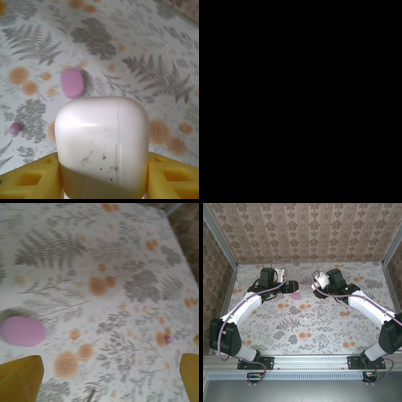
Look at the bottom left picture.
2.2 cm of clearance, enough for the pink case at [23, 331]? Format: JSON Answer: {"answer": false}
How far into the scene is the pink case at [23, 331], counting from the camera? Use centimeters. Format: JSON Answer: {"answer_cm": 22.9}
